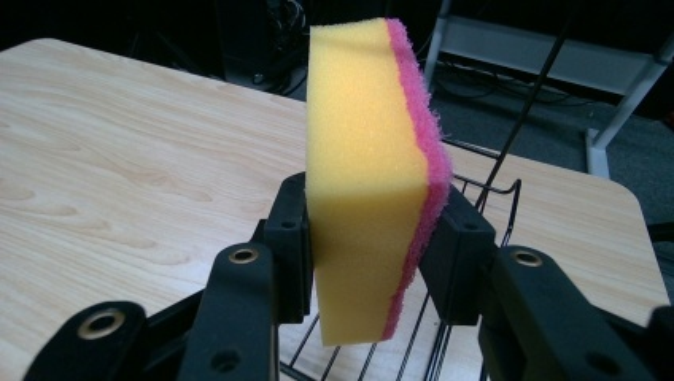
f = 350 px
camera depth of the upright sponge seen at x=366, y=183: 7.3 centimetres.
the point at x=209, y=213 vs the point at x=374, y=346 closest: The point at x=374, y=346.
farther target (the point at x=582, y=42, the point at x=355, y=281): The point at x=582, y=42.
the point at x=26, y=35 camera depth: 96.2 centimetres.
the point at x=371, y=178 z-depth: 7.3 centimetres.
camera range to the point at x=127, y=26: 131.2 centimetres.
